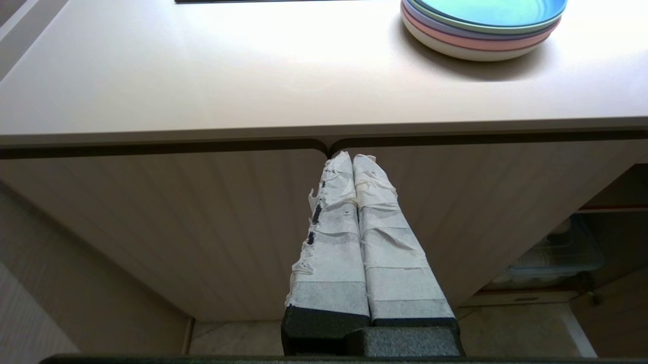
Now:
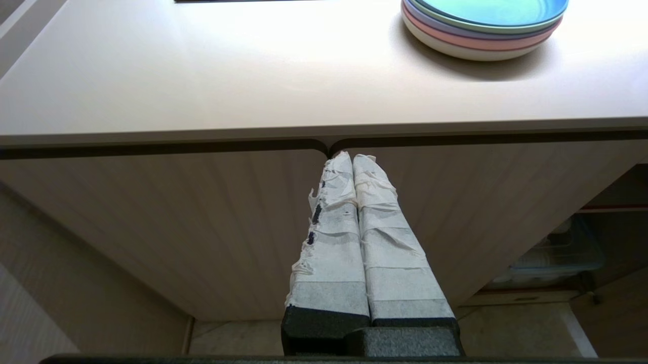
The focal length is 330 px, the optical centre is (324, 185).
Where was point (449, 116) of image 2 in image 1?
[448, 116]
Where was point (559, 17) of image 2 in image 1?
[557, 18]
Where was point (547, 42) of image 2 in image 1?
[545, 42]
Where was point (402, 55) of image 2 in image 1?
[402, 55]
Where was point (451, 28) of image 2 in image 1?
[450, 28]
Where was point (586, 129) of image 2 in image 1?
[585, 129]
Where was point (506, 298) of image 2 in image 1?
[506, 298]
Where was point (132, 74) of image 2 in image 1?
[133, 74]
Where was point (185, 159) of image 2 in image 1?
[185, 159]
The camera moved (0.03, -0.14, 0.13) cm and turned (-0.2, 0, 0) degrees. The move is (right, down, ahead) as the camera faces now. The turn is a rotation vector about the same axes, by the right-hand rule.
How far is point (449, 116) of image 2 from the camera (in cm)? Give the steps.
Match in image 1: (448, 116)
Lens distortion: small
With the camera's turn undone = (448, 116) rotated by (0.2, 0, 0) degrees = (448, 115)
Shift in x = 448 - 449 = -1 px, too small to triangulate
Estimated depth ≈ 35.9 cm
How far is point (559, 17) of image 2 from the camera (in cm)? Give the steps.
Match in image 1: (557, 18)
Lens distortion: small
With the camera's turn undone = (557, 18) rotated by (0.2, 0, 0) degrees = (557, 17)
Shift in x = 557 - 559 = -2 px, too small to triangulate
Estimated depth ≈ 36.6 cm
